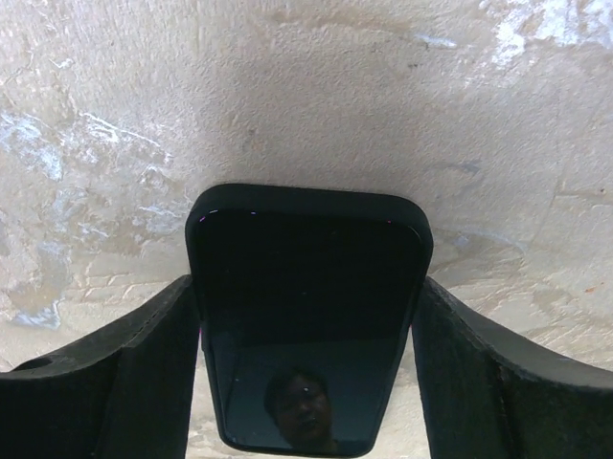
Comparing how far the surface at (x=420, y=273) and the surface at (x=251, y=386) are from the camera, the farther is the surface at (x=251, y=386).
From the viewpoint of this photo, the surface at (x=237, y=278) is 13.7 centimetres away.
The distance separating the surface at (x=288, y=48) and the surface at (x=499, y=57) is roughly 5.2 centimetres.
The surface at (x=274, y=278) has a depth from the camera of 13.6 centimetres.
The estimated depth of the surface at (x=559, y=146) from the camera is 11.6 centimetres.
